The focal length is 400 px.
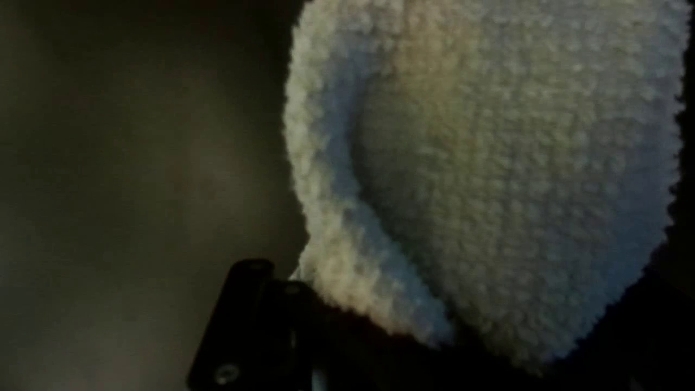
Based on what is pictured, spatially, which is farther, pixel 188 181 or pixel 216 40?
pixel 188 181

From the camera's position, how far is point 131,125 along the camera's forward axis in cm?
18.5

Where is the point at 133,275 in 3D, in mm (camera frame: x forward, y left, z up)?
(226, 122, -44)

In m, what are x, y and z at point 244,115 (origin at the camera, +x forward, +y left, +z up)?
(0.172, 0.045, 0.036)

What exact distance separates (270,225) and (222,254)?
0.035 m

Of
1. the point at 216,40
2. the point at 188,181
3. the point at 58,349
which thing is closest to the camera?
the point at 216,40

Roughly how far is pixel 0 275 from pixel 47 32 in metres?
0.161

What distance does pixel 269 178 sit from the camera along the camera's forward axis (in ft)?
0.601

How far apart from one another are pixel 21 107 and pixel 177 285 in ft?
0.380

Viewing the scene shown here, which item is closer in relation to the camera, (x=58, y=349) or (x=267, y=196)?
(x=267, y=196)

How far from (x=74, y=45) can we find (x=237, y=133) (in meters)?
0.079

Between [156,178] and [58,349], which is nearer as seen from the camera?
[156,178]

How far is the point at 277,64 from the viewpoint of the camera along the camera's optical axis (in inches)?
6.30

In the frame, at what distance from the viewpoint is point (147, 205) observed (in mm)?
203

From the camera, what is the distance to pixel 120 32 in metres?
0.166

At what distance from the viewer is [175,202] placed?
0.653 ft

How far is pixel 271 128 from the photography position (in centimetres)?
17.2

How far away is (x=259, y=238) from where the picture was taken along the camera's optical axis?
0.199 meters

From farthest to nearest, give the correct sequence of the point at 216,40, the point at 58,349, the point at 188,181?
the point at 58,349, the point at 188,181, the point at 216,40

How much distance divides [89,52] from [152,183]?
0.063 m

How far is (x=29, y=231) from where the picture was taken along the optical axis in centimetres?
22.4

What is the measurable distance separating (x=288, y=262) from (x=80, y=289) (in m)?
0.136

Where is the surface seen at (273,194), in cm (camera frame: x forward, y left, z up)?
(18.6, 3.5, 0.1)
